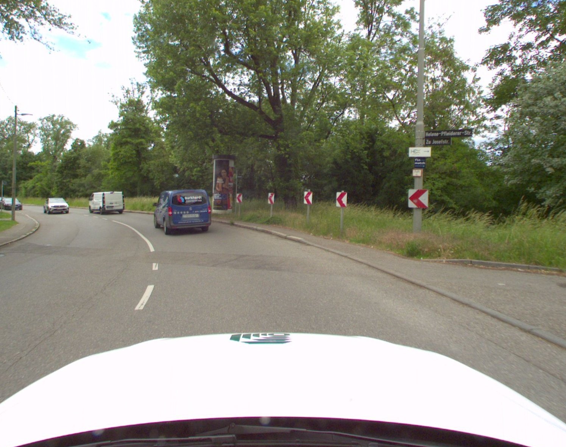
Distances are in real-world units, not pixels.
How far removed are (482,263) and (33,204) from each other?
67.6 metres

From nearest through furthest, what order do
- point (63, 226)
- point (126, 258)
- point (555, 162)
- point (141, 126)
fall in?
point (126, 258), point (555, 162), point (63, 226), point (141, 126)

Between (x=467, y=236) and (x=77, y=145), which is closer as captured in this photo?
(x=467, y=236)

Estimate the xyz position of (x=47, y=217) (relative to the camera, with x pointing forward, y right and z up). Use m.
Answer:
(29.58, -19.95, 0.52)

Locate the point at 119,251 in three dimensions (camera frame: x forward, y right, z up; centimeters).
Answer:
(1119, -514, -85)

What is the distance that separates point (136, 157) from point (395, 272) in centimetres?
4495

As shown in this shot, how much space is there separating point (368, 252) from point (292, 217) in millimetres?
7198

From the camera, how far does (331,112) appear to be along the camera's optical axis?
1701 cm

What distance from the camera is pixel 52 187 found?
64105 mm

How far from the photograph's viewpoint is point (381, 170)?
1999 cm

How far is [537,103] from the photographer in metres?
12.4

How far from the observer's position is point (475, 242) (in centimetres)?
878

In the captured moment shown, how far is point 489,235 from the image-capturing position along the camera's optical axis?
30.4 feet

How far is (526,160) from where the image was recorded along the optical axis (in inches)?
574

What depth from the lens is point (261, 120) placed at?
858 inches

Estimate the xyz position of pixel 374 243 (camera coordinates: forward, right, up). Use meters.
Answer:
(10.83, 2.56, -0.53)

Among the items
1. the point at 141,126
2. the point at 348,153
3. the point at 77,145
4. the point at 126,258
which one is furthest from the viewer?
the point at 77,145

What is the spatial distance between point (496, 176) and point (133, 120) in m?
41.1

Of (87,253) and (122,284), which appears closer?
(122,284)

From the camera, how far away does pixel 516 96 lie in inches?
498

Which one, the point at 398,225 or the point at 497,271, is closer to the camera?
the point at 497,271

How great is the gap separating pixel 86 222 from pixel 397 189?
1882cm

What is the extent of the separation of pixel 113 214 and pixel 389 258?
2806 cm
